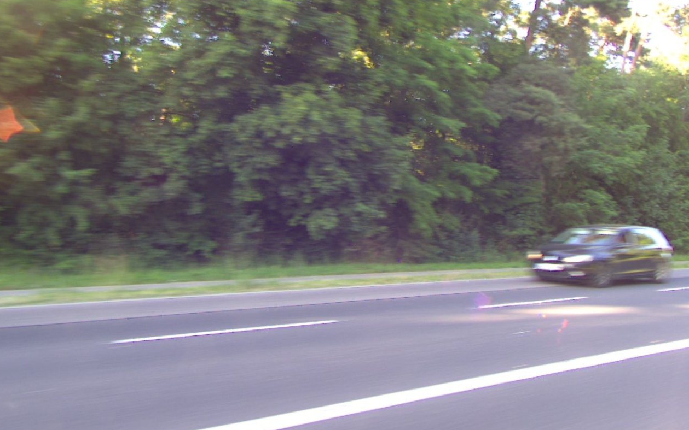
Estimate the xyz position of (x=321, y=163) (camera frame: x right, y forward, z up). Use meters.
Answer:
(-0.69, 15.67, 1.46)

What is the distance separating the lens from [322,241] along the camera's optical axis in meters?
19.0

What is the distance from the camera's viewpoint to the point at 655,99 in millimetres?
35926

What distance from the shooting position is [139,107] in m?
15.2

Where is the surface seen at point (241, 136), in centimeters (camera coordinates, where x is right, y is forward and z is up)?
(-286, 1459, 207)

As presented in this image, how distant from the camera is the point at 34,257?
13.6 meters

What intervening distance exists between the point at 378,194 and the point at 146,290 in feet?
31.7

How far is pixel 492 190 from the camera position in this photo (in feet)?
77.9

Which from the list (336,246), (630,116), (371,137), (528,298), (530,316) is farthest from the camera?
(630,116)

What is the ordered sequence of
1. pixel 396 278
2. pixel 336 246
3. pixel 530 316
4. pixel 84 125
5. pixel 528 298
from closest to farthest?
pixel 530 316 < pixel 528 298 < pixel 396 278 < pixel 84 125 < pixel 336 246

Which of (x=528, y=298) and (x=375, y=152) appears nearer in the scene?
(x=528, y=298)

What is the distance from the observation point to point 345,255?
1921 centimetres

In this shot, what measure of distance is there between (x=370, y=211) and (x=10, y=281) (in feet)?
33.5

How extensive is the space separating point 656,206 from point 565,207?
8202mm

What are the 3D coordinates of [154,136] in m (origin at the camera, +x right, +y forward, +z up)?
(-5.78, 15.86, 2.29)

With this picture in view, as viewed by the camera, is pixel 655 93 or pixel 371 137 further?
pixel 655 93

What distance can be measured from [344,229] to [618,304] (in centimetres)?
856

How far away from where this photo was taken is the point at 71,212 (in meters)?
13.7

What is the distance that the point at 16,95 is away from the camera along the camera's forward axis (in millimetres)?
16635

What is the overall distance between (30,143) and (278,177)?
6.90 metres

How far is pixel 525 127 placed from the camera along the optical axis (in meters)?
25.3

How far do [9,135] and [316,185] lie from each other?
834 cm

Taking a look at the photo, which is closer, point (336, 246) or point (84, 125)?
point (84, 125)
